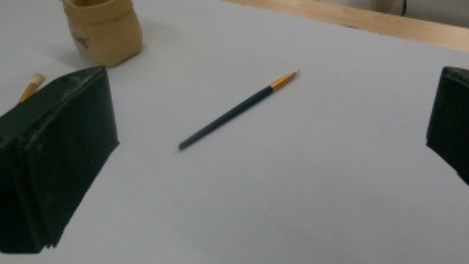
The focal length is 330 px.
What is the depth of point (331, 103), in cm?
31.3
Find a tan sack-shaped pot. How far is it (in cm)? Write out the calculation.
Position in the image: (101, 17)
Edge pixels: (71, 33), (134, 12)
Apparent size = sqrt((134 - 71)^2 + (33 - 12)^2) = 66 px
True size ≈ 7.4 cm
Distance = focal length * true size / apparent size = 330 * 7.4 / 66 = 37.0 cm
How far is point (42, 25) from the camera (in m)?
0.484
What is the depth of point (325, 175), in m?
0.252
